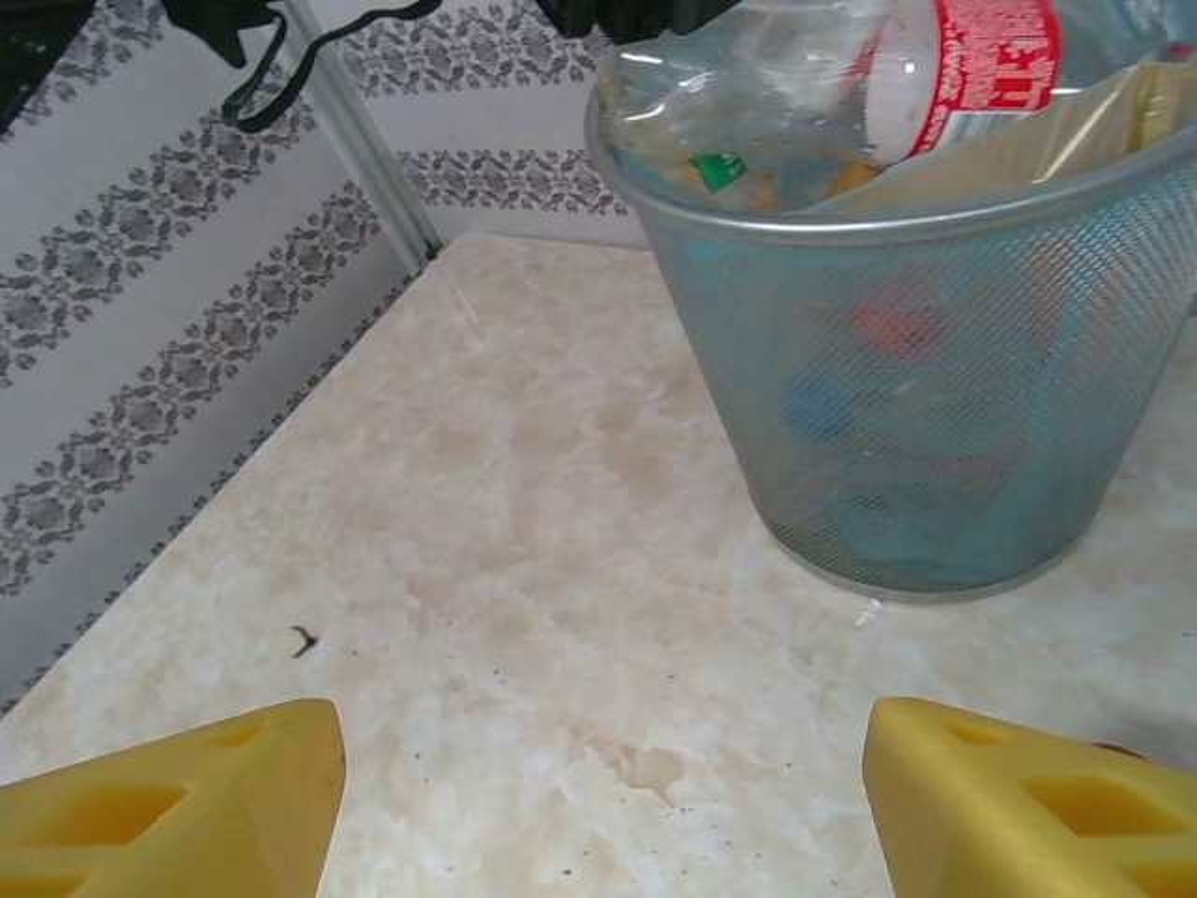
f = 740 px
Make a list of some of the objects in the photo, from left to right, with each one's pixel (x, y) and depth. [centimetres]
- clear plastic bottle: [876, 81]; 27.8 cm
- metal mesh trash bin: [930, 405]; 28.5 cm

